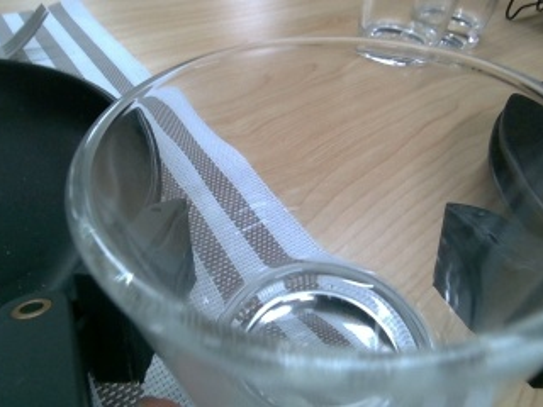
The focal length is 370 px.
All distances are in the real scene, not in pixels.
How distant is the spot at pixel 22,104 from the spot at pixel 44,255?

~9.5 centimetres.

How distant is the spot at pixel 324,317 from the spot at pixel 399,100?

~17.9 centimetres.

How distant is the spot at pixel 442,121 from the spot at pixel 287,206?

~12.9 centimetres.

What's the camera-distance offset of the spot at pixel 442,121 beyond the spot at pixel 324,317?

~11.2 centimetres.

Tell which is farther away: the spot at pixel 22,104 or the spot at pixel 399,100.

The spot at pixel 399,100.

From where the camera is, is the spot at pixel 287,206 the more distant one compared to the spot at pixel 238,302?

Yes.

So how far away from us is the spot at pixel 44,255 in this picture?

~13.8 centimetres.

